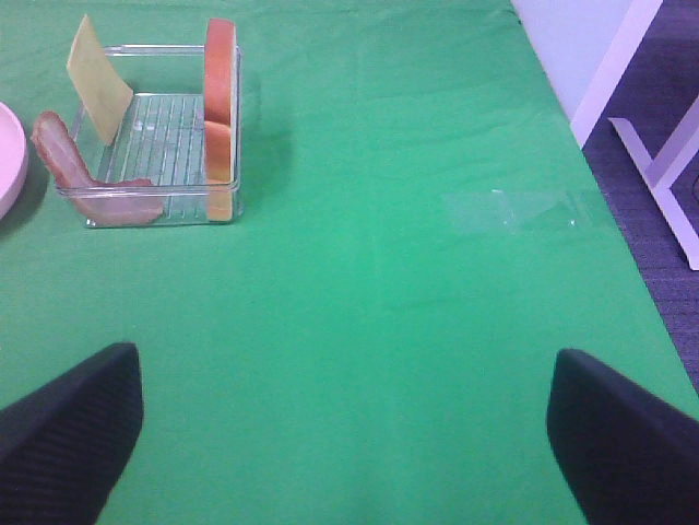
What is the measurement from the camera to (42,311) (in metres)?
0.39

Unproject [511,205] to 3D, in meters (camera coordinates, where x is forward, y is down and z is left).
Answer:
(0.478, -0.033, -0.142)

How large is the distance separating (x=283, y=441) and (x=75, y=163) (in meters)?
0.25

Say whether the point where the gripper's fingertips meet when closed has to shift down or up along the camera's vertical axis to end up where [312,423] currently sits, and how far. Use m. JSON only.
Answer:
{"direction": "down", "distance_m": 0.084}

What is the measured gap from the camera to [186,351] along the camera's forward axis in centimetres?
37.5

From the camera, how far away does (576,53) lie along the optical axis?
1.913ft

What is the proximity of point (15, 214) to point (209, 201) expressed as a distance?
160 mm

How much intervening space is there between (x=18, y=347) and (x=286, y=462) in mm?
198

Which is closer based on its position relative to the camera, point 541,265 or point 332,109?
point 541,265

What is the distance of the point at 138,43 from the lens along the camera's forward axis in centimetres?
59.6

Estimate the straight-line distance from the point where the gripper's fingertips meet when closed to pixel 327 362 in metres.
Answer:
0.26

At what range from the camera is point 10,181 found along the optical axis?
416mm

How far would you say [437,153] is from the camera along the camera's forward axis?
1.695 ft

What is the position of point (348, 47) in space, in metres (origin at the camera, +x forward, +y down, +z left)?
(0.620, -0.221, 0.001)

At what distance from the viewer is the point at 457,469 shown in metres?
0.34

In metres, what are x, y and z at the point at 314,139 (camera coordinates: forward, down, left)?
(0.519, -0.098, 0.034)

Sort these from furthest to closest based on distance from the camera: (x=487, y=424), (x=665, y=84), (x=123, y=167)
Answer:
1. (x=665, y=84)
2. (x=123, y=167)
3. (x=487, y=424)

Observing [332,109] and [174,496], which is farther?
[332,109]

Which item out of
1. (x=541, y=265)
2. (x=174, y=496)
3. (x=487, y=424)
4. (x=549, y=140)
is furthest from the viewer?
(x=549, y=140)

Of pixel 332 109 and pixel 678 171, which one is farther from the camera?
pixel 678 171

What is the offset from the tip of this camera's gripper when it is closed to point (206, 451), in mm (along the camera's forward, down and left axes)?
(214, 95, 87)

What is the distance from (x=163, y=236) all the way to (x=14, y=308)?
112 mm

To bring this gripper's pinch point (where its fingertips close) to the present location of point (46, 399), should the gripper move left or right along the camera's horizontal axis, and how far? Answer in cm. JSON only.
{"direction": "left", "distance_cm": 4.9}

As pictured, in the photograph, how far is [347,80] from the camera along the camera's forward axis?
0.58 m

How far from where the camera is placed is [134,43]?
0.60 m

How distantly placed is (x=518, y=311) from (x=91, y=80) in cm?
39.3

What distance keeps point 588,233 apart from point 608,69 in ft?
0.64
